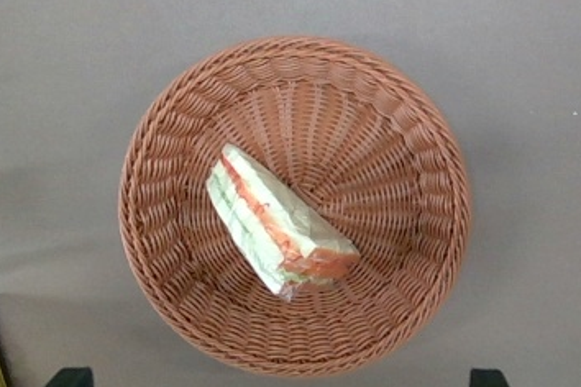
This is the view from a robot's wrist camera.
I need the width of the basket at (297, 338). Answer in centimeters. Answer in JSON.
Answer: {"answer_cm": 29.1}
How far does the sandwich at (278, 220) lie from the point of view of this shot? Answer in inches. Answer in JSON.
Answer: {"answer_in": 18.9}
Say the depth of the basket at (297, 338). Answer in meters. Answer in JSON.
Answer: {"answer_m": 0.573}
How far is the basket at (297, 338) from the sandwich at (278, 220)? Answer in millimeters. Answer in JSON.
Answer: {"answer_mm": 146}
